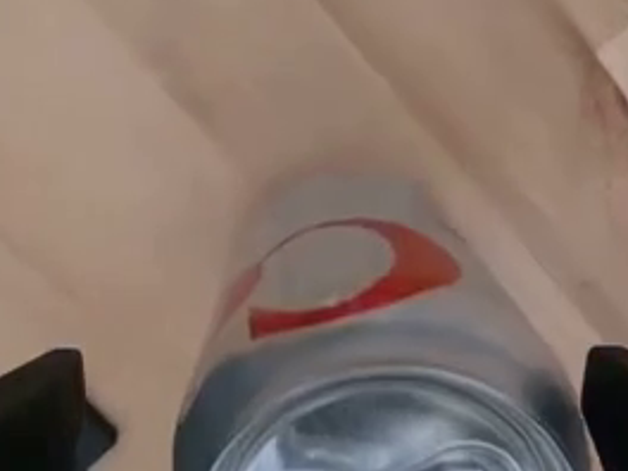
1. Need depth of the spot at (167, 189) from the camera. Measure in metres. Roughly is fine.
around 0.22 m
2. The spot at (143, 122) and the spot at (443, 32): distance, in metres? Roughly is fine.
around 0.08 m
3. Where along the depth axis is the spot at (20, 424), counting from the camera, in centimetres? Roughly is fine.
around 8 cm
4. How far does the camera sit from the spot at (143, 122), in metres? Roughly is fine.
around 0.21 m
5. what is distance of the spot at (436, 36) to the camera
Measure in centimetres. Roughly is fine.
around 20 cm
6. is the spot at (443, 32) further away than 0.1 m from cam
yes
